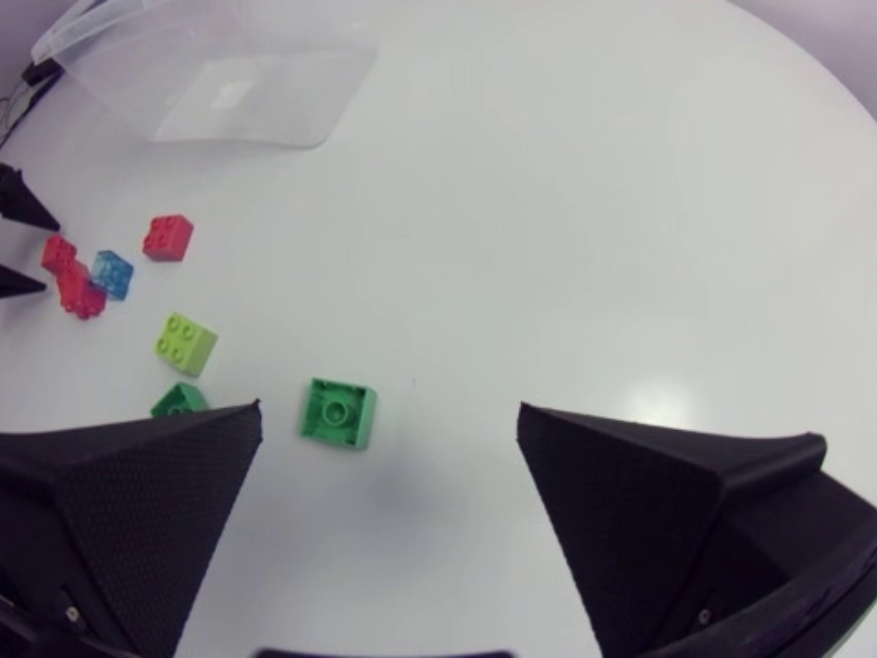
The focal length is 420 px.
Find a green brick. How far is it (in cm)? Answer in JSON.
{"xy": [340, 403], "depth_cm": 20.7}
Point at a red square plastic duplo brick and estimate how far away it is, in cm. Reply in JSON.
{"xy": [165, 244], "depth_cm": 27.4}
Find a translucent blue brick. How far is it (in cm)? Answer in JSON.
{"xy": [112, 271], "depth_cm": 27.6}
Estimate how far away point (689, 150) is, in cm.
24.2
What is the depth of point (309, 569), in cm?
19.4
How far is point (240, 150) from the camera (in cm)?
32.2
